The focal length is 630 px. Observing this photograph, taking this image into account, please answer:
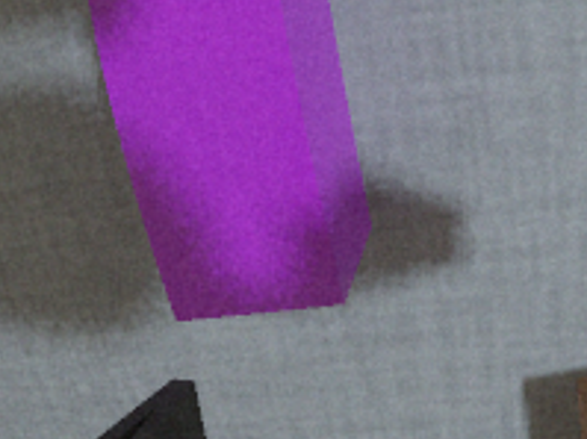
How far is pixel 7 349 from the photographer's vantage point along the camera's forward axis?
8.20 inches

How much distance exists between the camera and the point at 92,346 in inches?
7.74

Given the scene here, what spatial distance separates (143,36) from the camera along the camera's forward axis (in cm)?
11.2

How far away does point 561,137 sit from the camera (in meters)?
0.139

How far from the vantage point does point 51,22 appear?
0.161 m

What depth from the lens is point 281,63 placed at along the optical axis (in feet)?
0.353

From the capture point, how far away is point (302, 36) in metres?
0.116

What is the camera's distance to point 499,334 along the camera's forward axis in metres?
0.161

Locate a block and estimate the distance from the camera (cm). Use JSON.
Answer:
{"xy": [228, 92], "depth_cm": 11.2}
